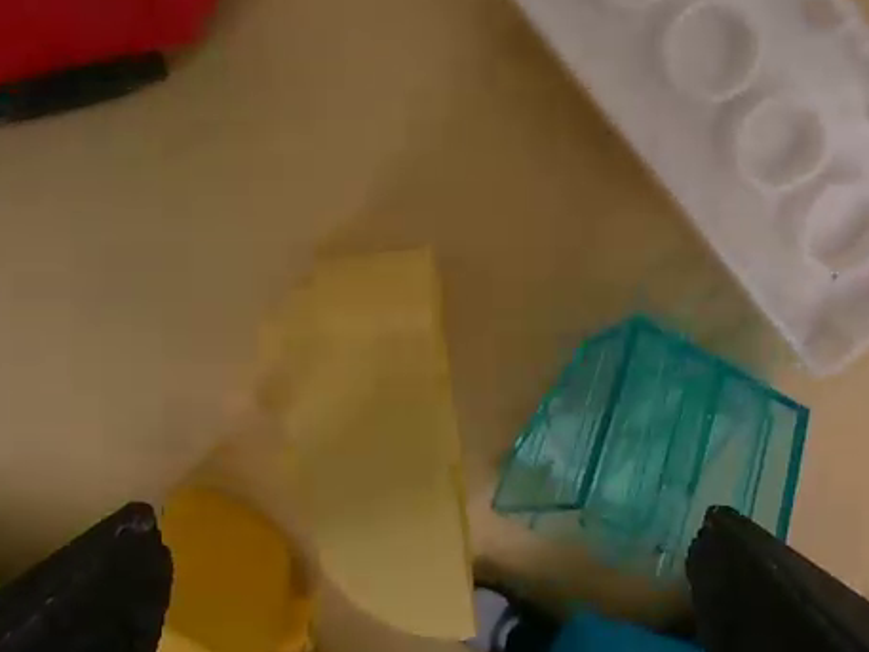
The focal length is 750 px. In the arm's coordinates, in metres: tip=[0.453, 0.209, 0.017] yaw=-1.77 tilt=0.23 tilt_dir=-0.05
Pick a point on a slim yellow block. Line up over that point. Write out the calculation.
Slim yellow block: at (377, 453)
Where the gripper would land: (425, 535)
Gap right in the picture ≈ -0.006 m
Gap up in the picture ≈ 0.012 m
Picture right, in the arm's axes = (cos(yaw), sin(yaw)) = (cos(-1.77), sin(-1.77)) = (-0.198, -0.980)
Picture up, in the arm's axes = (-sin(yaw), cos(yaw)) = (0.980, -0.198)
Move = gap right × picture right + gap up × picture up = -0.006 × (-0.198, -0.980) + 0.012 × (0.980, -0.198) = (0.013, 0.004) m
New position = tip + move = (0.453, 0.209) + (0.013, 0.004) = (0.466, 0.213) m
Length of the move = √(0.013² + 0.004²) = 0.014 m
Lined up to begin with (within 0.02 m)? 0.014 < 0.02, so yes
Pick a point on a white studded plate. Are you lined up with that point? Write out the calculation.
White studded plate: at (710, 54)
Where the gripper would land: (425, 535)
Gap right in the picture ≈ 0.039 m
Gap up in the picture ≈ 0.062 m
Picture right, in the arm's axes = (cos(yaw), sin(yaw)) = (cos(-1.77), sin(-1.77)) = (-0.198, -0.980)
Picture up, in the arm's axes = (-sin(yaw), cos(yaw)) = (0.980, -0.198)
Move = gap right × picture right + gap up × picture up = 0.039 × (-0.198, -0.980) + 0.062 × (0.980, -0.198) = (0.053, -0.050) m
New position = tip + move = (0.453, 0.209) + (0.053, -0.050) = (0.506, 0.159) m
Length of the move = √(0.053² + (-0.050)²) = 0.073 m
Lined up (within 0.02 m)? 0.073 ≥ 0.02, so no
